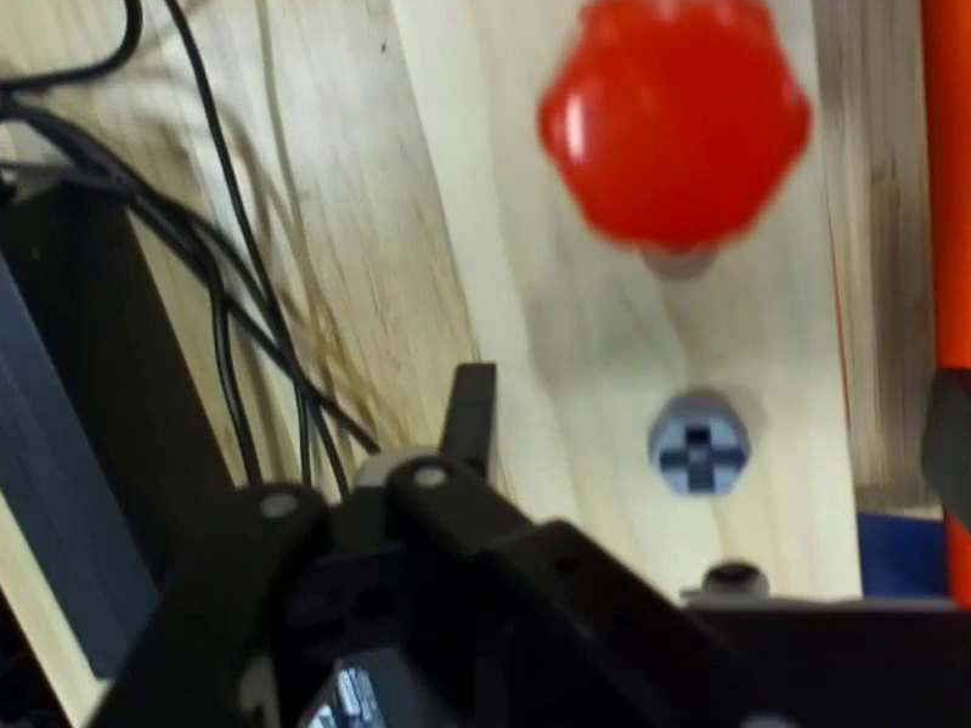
The bolt has a width of 2 cm.
The bolt lies at roughly 17 cm from the camera.
